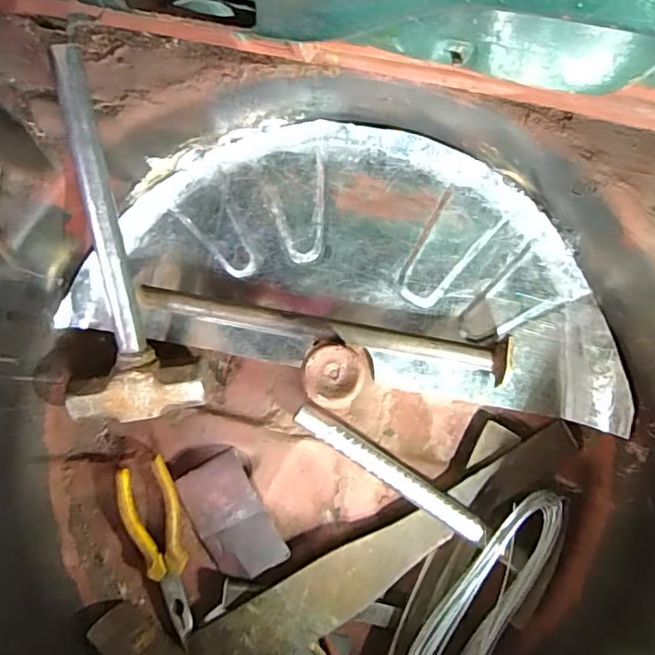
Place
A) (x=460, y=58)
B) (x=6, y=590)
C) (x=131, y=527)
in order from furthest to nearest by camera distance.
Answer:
(x=131, y=527) → (x=6, y=590) → (x=460, y=58)

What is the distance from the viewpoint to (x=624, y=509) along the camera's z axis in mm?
498

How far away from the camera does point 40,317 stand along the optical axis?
534 millimetres

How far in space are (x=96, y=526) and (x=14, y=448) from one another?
0.109m

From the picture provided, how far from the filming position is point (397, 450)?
536 mm

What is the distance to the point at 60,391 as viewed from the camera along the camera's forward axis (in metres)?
0.562

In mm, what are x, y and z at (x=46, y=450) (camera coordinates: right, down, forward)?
(-279, 120, 555)

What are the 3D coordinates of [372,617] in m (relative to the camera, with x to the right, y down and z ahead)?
(0.043, 0.269, 0.531)

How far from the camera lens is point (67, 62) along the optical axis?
16.57 inches

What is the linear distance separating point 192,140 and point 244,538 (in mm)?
394

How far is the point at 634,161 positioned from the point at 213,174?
41.2cm

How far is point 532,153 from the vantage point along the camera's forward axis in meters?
0.477

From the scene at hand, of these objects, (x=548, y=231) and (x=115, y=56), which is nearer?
(x=115, y=56)

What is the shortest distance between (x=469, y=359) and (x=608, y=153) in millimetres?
222

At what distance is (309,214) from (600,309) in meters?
0.313

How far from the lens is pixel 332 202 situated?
1.857 feet

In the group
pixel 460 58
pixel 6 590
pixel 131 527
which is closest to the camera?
pixel 460 58

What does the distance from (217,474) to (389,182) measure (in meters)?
0.345

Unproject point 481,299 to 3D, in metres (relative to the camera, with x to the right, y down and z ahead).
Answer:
(0.159, -0.031, 0.547)

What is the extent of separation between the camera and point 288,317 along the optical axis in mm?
525

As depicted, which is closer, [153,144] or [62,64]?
[62,64]

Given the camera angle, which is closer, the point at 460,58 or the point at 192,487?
the point at 460,58

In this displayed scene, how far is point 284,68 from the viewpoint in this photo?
47.0cm
